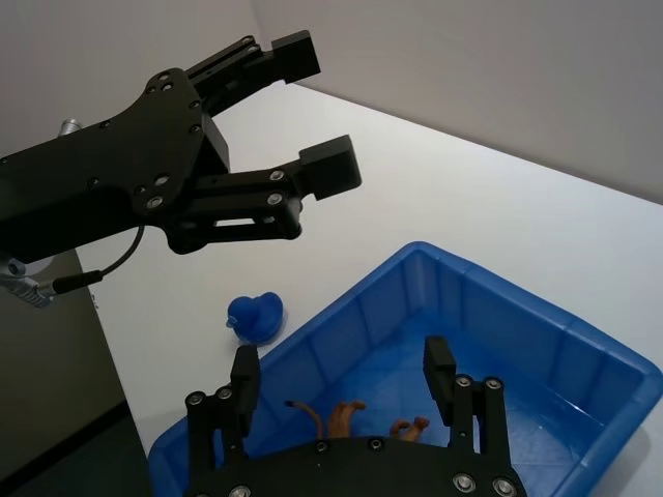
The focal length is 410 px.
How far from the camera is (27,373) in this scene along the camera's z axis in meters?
0.916

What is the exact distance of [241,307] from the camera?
355 millimetres

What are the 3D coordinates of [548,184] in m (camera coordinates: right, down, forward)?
(0.240, -0.071, 0.445)

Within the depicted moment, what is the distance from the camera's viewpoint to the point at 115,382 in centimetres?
106.2

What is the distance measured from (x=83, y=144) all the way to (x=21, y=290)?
0.314 ft

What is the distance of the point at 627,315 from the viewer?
321mm

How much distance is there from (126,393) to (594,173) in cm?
52.1

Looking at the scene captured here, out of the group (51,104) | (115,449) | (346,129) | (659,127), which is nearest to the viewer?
(659,127)

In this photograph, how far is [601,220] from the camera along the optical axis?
0.394 m

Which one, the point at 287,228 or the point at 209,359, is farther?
the point at 209,359

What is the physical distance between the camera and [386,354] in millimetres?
335

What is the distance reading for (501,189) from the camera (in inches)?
18.07

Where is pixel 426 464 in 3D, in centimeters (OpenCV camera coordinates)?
(2.5, 5.6, 10.5)

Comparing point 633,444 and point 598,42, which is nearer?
point 633,444

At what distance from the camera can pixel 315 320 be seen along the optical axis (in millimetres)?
290

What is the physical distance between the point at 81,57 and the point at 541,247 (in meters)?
0.769

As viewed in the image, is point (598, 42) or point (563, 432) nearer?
point (563, 432)

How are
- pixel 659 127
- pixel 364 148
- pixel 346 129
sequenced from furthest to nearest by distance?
pixel 346 129 → pixel 364 148 → pixel 659 127

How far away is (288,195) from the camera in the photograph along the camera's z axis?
136 mm

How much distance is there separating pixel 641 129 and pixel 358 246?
0.292 meters

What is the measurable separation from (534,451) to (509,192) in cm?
28.1

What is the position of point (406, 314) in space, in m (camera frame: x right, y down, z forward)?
(0.067, 0.056, 0.353)

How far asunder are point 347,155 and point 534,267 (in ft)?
1.006
